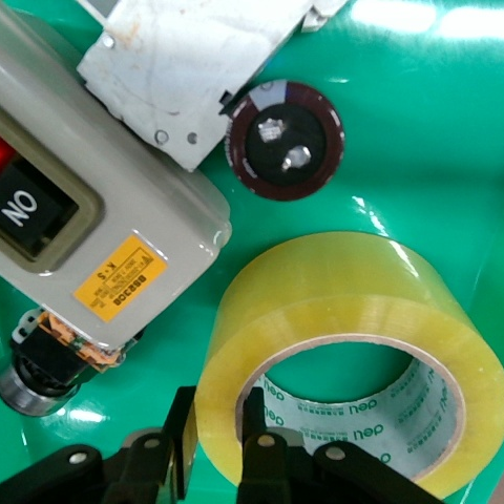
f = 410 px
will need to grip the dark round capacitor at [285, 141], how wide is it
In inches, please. Roughly 1.1in.
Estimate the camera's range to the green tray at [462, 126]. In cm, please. Roughly 14.2cm.
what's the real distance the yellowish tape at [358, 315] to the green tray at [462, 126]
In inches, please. Roughly 3.1in.
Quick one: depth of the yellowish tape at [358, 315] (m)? Roughly 0.120m.
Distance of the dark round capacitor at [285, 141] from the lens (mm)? Roughly 101mm.
